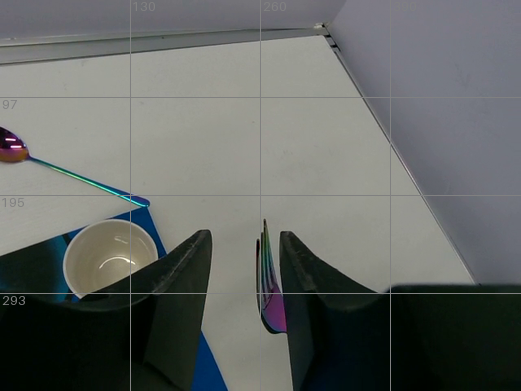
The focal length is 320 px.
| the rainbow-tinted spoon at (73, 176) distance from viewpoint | 40.1 cm. |
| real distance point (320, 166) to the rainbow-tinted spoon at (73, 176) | 38.0 cm. |
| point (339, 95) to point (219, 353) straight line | 52.2 cm. |
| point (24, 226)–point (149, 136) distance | 19.3 cm. |
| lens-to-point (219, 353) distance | 38.8 cm. |
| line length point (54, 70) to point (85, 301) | 49.7 cm. |
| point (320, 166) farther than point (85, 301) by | 49.0 cm. |
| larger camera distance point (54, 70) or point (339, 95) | Point (339, 95). |
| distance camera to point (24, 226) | 36.2 cm. |
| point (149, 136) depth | 46.1 cm. |
